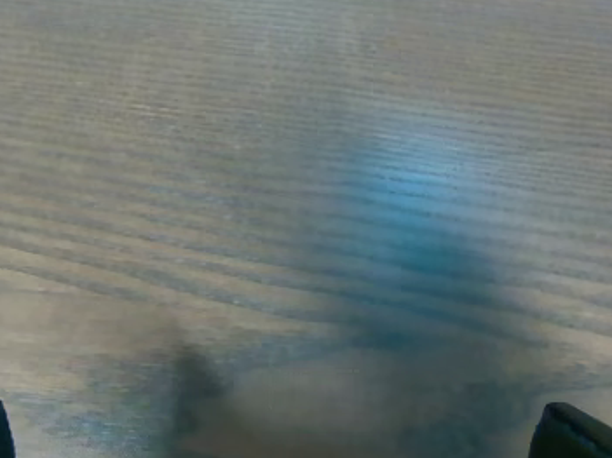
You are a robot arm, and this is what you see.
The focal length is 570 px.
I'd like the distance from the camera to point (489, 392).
18.0 cm
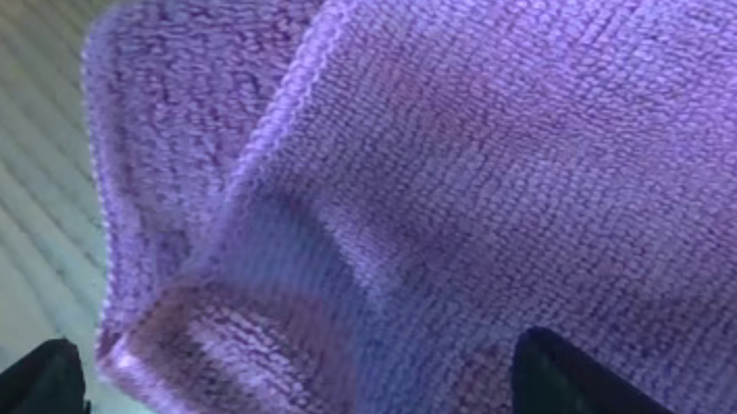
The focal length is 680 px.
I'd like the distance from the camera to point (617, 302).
12.1 cm
